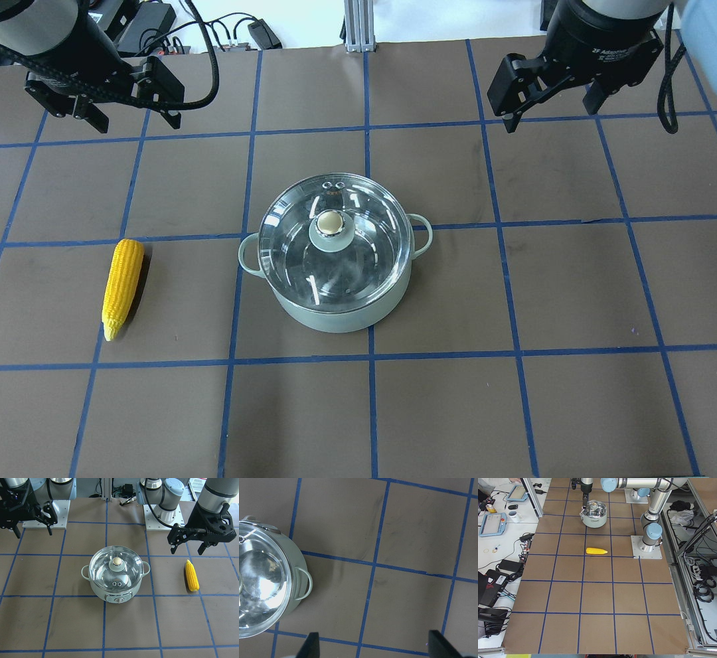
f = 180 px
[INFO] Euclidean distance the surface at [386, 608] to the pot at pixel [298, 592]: 10.0 in
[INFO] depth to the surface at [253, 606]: 16.8 in
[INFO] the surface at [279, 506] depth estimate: 19.4 in
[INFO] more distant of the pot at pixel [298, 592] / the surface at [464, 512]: the surface at [464, 512]
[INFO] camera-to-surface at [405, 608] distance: 20.4 in
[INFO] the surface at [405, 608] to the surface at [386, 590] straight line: 3.1 in
